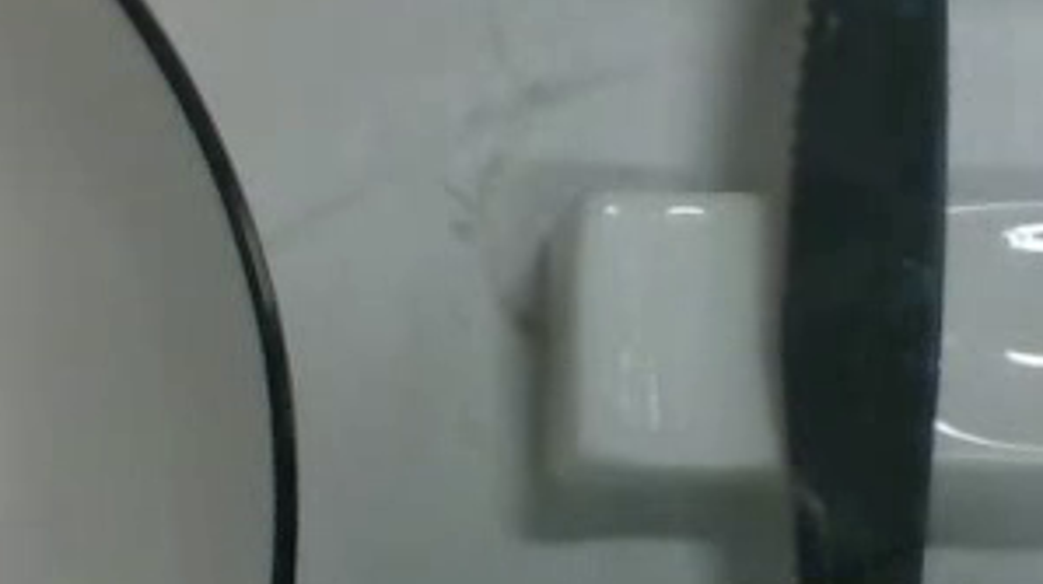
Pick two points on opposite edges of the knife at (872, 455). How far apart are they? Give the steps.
True size: about 1.5 cm
Opposite edges: (784, 451), (931, 458)
Size in the image = sqrt((931 - 784)^2 + (458 - 451)^2) = 147 px
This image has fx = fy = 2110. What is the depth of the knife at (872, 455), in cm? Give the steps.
Depth = focal length * true size / size in the image = 2110 * 1.5 / 147 = 21.5 cm
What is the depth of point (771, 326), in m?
0.223
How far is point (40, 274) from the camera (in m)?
0.230
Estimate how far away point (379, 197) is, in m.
0.238
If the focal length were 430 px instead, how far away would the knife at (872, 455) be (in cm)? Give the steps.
Depth = focal length * true size / size in the image = 430 * 1.5 / 147 = 4.4 cm
